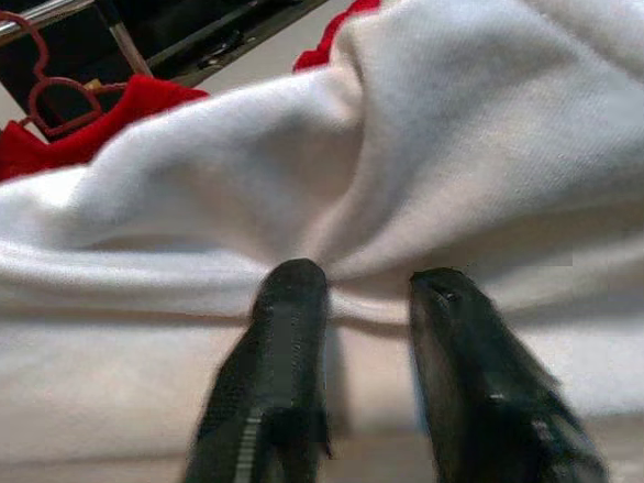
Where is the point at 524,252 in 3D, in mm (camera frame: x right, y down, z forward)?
(40, 2, 87)

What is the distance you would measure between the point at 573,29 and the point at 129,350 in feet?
0.354

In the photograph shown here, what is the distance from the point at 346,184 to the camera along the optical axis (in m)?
0.093

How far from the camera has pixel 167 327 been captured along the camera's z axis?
0.344 feet

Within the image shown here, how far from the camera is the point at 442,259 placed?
8.8 cm

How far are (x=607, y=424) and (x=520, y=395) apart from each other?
4.8cm

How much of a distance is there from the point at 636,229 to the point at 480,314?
0.119 feet

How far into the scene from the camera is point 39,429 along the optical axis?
0.348ft

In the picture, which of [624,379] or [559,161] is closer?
[559,161]

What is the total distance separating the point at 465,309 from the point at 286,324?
0.096 ft

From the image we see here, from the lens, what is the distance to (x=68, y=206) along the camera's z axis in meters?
0.084

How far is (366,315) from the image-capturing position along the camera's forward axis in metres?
0.101

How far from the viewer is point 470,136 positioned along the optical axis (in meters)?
0.075

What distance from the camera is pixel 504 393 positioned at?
0.198 ft

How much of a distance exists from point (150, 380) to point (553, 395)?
85 millimetres

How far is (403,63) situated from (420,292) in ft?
0.133

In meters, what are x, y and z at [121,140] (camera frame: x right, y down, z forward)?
(-0.037, -0.019, 0.083)

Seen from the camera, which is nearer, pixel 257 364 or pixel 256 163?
pixel 257 364

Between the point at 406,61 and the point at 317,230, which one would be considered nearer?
the point at 406,61

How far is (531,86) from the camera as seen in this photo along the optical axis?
0.230 feet

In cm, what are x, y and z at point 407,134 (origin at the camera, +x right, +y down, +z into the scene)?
(1.5, -1.8, 7.6)
